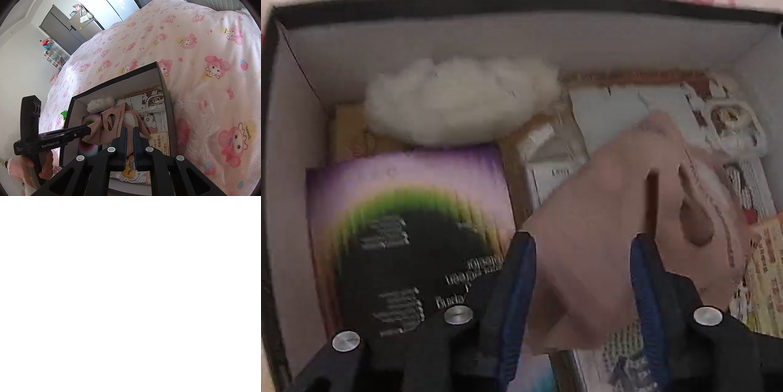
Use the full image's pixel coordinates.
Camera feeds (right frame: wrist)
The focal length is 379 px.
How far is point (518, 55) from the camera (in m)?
0.182
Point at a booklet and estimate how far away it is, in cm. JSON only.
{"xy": [408, 233], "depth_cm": 14.5}
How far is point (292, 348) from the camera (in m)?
0.093
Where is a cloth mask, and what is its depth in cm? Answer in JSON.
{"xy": [613, 226], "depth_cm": 14.6}
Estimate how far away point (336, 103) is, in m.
0.172
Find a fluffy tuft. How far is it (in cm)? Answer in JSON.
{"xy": [457, 100], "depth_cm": 16.5}
